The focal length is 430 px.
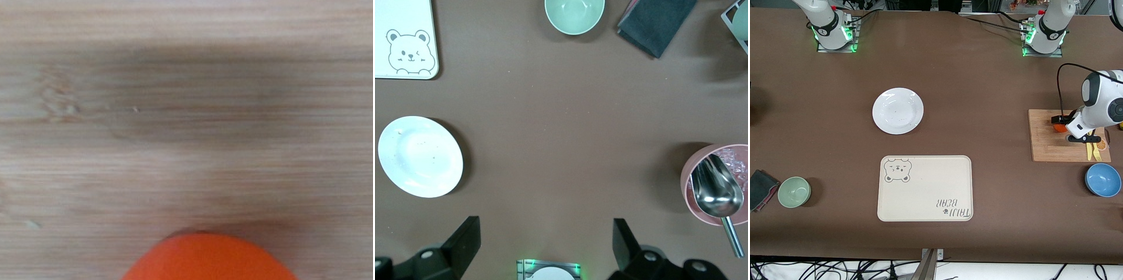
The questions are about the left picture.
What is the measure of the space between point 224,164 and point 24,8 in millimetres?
72

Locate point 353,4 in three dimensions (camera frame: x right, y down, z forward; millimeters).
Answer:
(46, -37, 118)

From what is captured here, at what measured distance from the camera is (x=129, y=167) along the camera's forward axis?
13.9cm

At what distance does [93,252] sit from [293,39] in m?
0.097

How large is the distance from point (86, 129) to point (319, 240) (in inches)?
3.33

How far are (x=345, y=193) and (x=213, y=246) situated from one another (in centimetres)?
4.7

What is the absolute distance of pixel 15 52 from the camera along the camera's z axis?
0.132 meters

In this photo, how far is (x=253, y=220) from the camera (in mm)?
141

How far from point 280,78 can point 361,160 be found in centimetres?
3.7

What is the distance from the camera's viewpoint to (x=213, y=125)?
0.435ft

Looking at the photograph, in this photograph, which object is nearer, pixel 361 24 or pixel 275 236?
pixel 361 24

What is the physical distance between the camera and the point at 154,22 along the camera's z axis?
126 millimetres

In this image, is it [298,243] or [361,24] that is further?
[298,243]

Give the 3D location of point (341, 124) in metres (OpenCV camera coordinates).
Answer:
(0.048, -0.005, 0.128)

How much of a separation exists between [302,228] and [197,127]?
5.0 centimetres

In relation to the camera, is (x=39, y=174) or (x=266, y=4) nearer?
(x=266, y=4)

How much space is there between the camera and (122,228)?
146 millimetres

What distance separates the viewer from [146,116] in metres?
0.134

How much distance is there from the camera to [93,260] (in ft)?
0.495

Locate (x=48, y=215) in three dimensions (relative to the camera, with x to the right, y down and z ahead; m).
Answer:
(-0.046, 0.026, 0.147)

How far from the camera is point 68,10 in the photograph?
127mm
